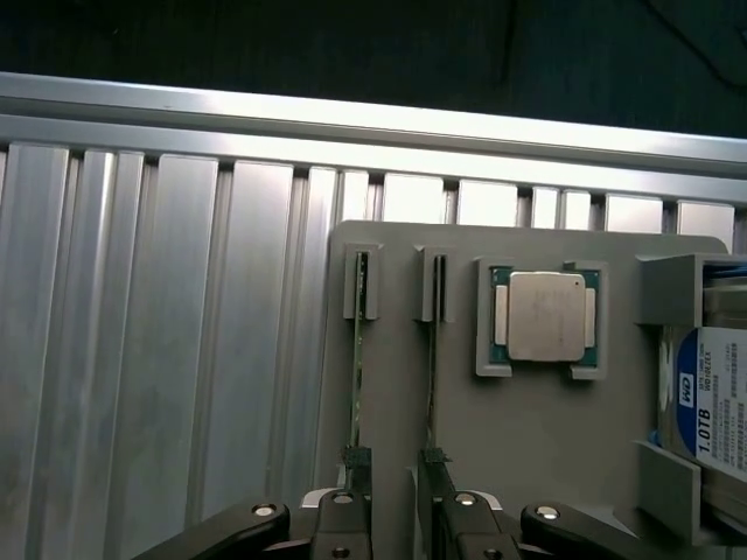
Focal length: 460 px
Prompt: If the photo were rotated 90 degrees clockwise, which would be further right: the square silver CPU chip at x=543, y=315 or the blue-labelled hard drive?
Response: The square silver CPU chip

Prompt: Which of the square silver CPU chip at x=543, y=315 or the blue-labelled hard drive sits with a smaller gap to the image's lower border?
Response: The blue-labelled hard drive

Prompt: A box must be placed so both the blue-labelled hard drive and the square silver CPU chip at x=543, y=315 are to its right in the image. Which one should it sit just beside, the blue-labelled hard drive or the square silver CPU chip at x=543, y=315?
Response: The square silver CPU chip

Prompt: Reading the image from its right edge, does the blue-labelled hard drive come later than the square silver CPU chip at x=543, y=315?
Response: No

